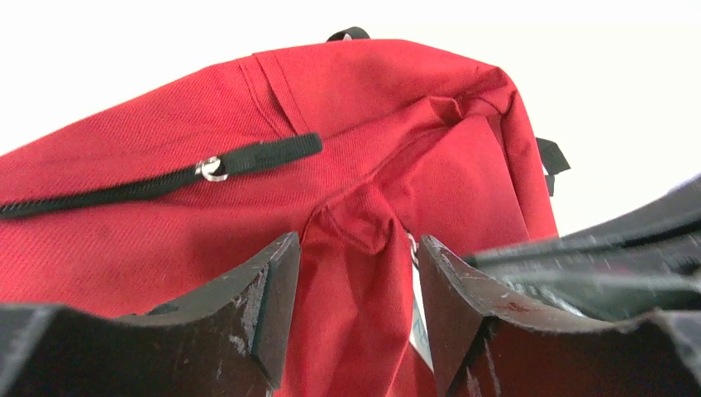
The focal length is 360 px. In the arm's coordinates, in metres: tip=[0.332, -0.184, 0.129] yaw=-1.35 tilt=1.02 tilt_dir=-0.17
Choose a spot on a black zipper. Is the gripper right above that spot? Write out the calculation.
Black zipper: at (261, 156)
Going straight down, the gripper lands at: (325, 240)
Error right in the image ≈ -0.030 m
Error up in the image ≈ 0.039 m
Image right, in the arm's axes = (cos(yaw), sin(yaw)) = (cos(-1.35), sin(-1.35)) = (0.219, -0.976)
Image up, in the arm's axes = (-sin(yaw), cos(yaw)) = (0.976, 0.219)
Move = error right × image right + error up × image up = -0.030 × (0.219, -0.976) + 0.039 × (0.976, 0.219) = (0.031, 0.038) m
Target = tip + move = (0.332, -0.184) + (0.031, 0.038) = (0.363, -0.146) m
Length of the move = √(0.031² + 0.038²) = 0.049 m
Lined up (within 0.02 m)? 0.049 ≥ 0.02, so no
